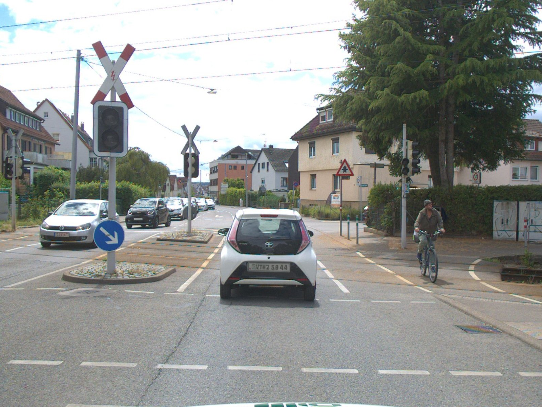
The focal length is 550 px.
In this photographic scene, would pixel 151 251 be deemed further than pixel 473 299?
Yes

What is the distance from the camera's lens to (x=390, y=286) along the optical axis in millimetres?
10947

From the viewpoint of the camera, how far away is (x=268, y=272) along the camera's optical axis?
334 inches

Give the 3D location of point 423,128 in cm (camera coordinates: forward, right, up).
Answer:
(2280, 638, 296)

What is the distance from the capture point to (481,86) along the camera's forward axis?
1806 centimetres

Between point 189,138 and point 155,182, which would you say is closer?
point 189,138

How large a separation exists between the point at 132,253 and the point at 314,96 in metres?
9.62

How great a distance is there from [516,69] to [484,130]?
313 cm

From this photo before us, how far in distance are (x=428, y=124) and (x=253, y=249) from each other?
15.8 metres

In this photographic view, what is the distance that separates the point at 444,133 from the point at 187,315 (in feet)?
54.4

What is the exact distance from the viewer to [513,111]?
67.4ft

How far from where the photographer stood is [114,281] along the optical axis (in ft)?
33.5

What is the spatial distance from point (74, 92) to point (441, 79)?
875 inches

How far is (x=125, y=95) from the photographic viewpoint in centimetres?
1052

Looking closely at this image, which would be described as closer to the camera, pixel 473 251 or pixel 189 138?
pixel 473 251

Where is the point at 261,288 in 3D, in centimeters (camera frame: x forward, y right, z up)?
(868, -16, -128)

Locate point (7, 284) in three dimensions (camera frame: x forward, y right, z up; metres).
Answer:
(10.08, -4.85, -1.42)

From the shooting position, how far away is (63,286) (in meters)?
9.72

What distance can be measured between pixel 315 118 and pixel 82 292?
141 ft

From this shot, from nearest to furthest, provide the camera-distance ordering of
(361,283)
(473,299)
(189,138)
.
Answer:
(473,299) → (361,283) → (189,138)

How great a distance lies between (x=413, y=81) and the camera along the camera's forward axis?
19.2m

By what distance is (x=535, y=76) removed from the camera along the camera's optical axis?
17677 millimetres

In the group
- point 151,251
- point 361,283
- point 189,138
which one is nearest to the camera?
point 361,283
